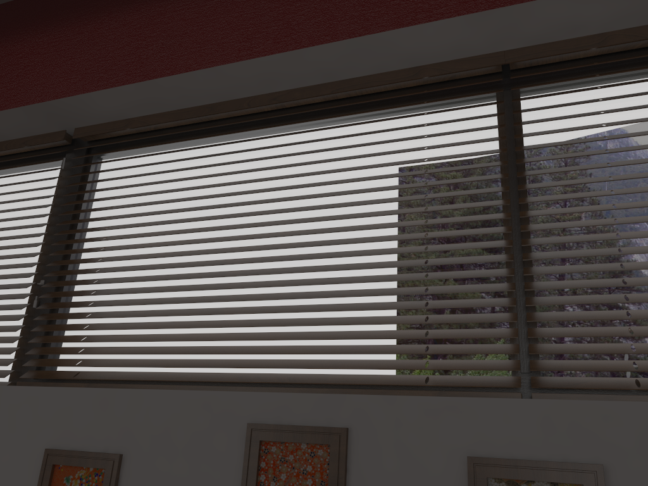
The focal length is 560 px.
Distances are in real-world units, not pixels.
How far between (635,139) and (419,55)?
1.87 feet

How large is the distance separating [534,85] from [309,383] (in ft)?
3.05

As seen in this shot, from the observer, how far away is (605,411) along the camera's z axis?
0.88 metres

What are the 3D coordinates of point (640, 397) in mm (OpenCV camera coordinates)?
(615, 300, 1090)

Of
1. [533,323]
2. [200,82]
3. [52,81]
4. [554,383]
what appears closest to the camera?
[554,383]

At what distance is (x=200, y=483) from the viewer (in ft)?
3.51

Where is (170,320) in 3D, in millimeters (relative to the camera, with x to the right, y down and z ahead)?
(-447, 226, 1635)

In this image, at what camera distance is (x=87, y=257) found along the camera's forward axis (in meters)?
1.84

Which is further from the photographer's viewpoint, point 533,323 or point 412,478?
point 533,323

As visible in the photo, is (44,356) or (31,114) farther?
(31,114)

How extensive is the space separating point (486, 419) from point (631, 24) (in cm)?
103

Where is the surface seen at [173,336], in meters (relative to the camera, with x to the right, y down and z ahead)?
(-0.42, 0.26, 1.55)

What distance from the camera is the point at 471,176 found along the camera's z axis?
146 cm

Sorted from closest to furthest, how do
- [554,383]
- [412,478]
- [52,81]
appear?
[412,478] → [554,383] → [52,81]

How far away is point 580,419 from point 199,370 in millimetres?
1001

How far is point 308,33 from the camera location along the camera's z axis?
1.51 meters

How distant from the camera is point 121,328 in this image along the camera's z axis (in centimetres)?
160

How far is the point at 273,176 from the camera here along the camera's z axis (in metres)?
1.68

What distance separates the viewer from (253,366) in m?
1.41

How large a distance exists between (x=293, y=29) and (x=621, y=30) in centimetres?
83

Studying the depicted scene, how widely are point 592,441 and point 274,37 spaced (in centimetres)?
124

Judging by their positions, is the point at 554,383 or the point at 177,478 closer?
the point at 177,478

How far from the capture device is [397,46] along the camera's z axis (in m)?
1.47
